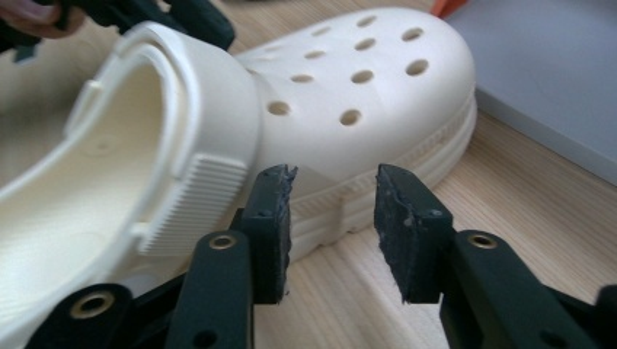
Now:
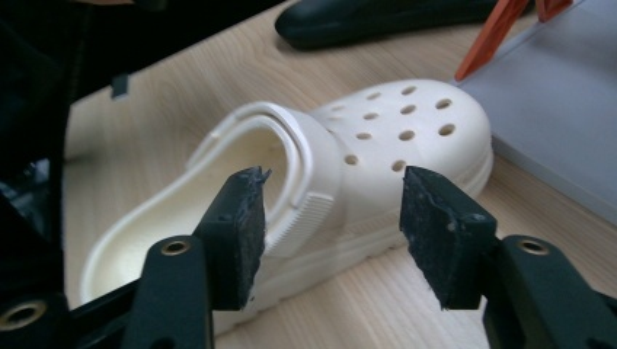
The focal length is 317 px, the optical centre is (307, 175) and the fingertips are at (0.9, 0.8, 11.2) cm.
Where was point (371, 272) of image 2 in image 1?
[325, 265]
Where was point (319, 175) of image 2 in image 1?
[214, 127]
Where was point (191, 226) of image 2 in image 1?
[85, 216]
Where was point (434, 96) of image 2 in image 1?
[400, 26]
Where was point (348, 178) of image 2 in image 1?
[272, 133]
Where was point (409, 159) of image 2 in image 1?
[365, 108]
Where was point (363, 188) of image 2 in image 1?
[296, 148]
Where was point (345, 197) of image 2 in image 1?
[268, 161]
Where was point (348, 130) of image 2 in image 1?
[281, 71]
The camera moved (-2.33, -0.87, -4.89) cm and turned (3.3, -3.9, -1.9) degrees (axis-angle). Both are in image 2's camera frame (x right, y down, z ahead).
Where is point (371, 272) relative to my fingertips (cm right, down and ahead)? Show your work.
Match in image 1: (325, 265)
Lens distortion: small
With the camera's turn undone = (325, 265) rotated by (-3.3, 3.9, 1.9) degrees = (344, 287)
Parallax in x = 344 − 371 = -27 px
Pixels from centre = 344 − 307 = 37 px
Depth = (focal length × move right − pixels from centre × move ahead) ÷ parallax = (317 × (-2.33) − 37 × (-4.89)) ÷ (-27) = (-738.61 − (-180.93)) ÷ (-27) = -557.68 ÷ (-27) = 20.7 cm
Right of the camera = (x − centre x) × depth ÷ focal length = (371 − 307) × 20.7 ÷ 317 = 4.2 cm
Down from the camera = (y − centre y) × depth ÷ focal length = (272 − 175) × 20.7 ÷ 317 = 6.3 cm
Offset = (right, down, depth) − fingertips = (4.2, 6.3, 20.7) − (0.9, 0.8, 11.2) = (3.3, 5.5, 9.5) cm
Between the fingers? no
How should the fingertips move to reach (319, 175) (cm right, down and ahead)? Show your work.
Match in image 1: (214, 127)
Lens distortion: small
With the camera's turn undone = (214, 127) rotated by (-3.3, 3.9, 1.9) degrees = (239, 144)
Parallax in x = 239 − 319 = -80 px
Pixels from centre = 239 − 307 = -68 px
Depth = (focal length × move right − pixels from centre × move ahead) ÷ parallax = (317 × (-2.33) − (-68) × (-4.89)) ÷ (-80) = (-738.61 − 332.52) ÷ (-80) = -1071.13 ÷ (-80) = 13.4 cm
Right of the camera = (x − centre x) × depth ÷ focal length = (319 − 307) × 13.4 ÷ 317 = 0.5 cm
Down from the camera = (y − centre y) × depth ÷ focal length = (175 − 175) × 13.4 ÷ 317 = 0.0 cm
Offset = (right, down, depth) − fingertips = (0.5, 0.0, 13.4) − (0.9, 0.8, 11.2) = (-0.4, -0.8, 2.2) cm
Between the fingers? no
